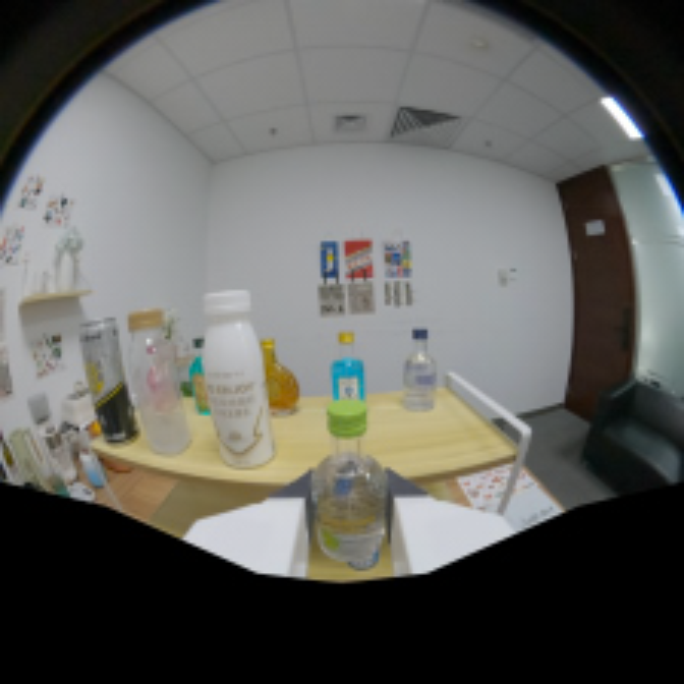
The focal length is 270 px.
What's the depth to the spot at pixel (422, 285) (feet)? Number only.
6
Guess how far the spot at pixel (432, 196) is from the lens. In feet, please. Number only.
6
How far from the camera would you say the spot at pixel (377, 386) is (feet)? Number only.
7
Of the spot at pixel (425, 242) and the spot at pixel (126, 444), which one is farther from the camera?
spot at pixel (425, 242)
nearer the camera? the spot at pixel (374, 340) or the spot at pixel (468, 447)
spot at pixel (468, 447)
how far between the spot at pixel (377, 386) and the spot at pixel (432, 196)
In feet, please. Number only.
5
